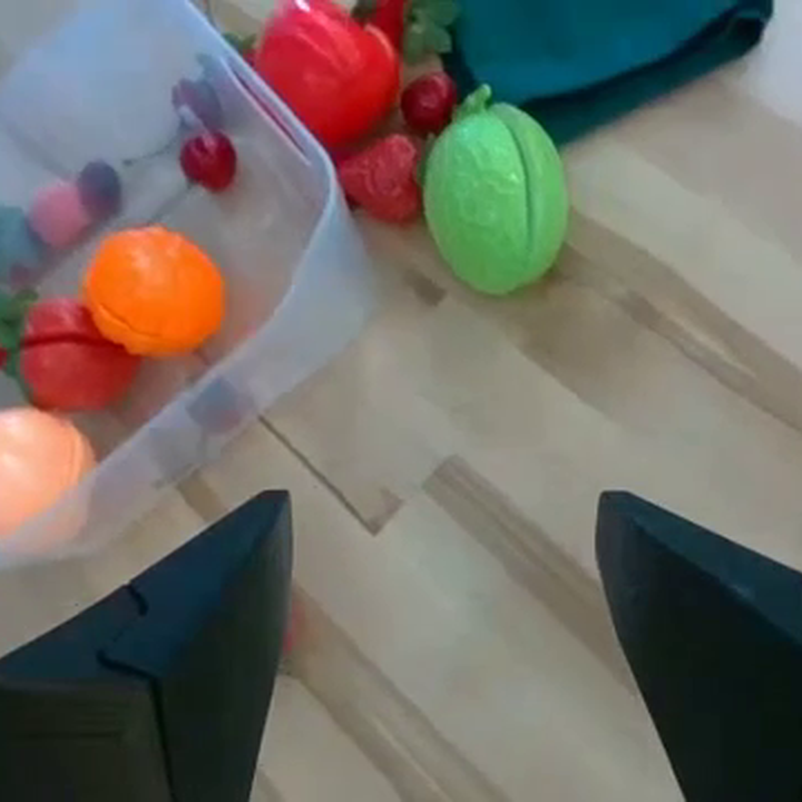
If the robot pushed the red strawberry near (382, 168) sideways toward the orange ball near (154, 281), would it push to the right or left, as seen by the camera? left
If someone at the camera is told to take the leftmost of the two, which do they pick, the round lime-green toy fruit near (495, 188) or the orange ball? the orange ball
